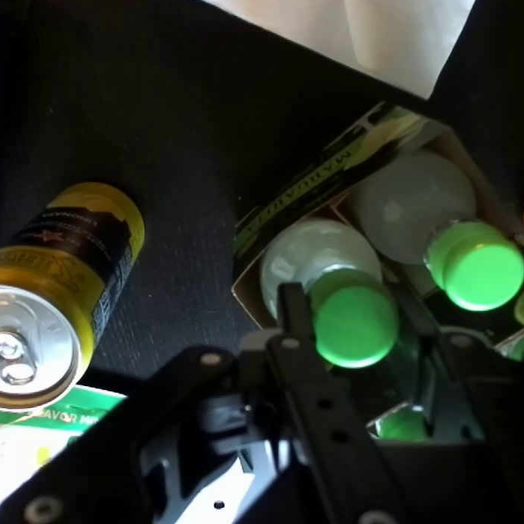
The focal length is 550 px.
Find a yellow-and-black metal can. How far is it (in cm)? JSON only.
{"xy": [41, 284], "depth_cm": 20.2}
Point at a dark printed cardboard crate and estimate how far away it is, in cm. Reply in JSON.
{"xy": [318, 182], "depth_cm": 26.9}
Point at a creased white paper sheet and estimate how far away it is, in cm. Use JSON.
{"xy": [363, 29], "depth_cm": 28.9}
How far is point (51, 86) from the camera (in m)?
0.31
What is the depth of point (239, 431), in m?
0.12
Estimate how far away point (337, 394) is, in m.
0.10
